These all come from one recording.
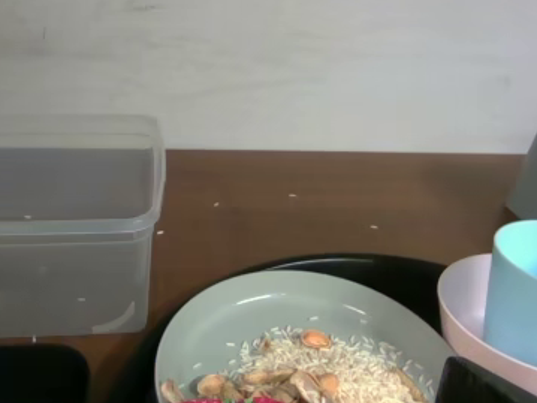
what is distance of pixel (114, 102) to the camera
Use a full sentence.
Pixel (114, 102) has a depth from the camera of 579 millimeters.
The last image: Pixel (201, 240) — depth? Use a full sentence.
Pixel (201, 240) sits 441 millimeters from the camera.
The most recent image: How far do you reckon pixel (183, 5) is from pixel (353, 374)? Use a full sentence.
As the crow flies, pixel (183, 5) to pixel (353, 374) is 430 millimeters.
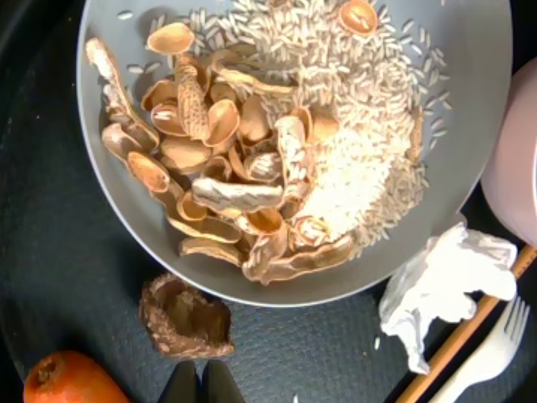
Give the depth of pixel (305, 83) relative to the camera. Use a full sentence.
In camera coordinates, pixel (305, 83) has a depth of 198 millimeters.
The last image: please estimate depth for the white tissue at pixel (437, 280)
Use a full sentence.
The distance between the lens and the white tissue at pixel (437, 280) is 225 millimeters.
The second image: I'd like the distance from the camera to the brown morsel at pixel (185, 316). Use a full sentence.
The camera is separated from the brown morsel at pixel (185, 316) by 204 millimeters.
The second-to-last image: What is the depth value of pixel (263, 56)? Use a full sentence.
The distance from the camera to pixel (263, 56) is 583 millimeters.
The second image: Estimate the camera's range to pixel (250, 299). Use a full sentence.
From where the picture was taken, pixel (250, 299) is about 211 millimeters away.
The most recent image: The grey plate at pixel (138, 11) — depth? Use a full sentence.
Looking through the camera, the grey plate at pixel (138, 11) is about 182 millimeters away.
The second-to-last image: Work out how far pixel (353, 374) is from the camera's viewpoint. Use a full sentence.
The scene depth at pixel (353, 374) is 296 millimeters.
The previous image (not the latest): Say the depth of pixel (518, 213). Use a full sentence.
Measured from the camera, pixel (518, 213) is 541 millimeters away.
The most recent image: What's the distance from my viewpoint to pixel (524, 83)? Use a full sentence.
Pixel (524, 83) has a depth from the camera of 233 millimeters.
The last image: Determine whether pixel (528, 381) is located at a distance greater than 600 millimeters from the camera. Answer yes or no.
No.
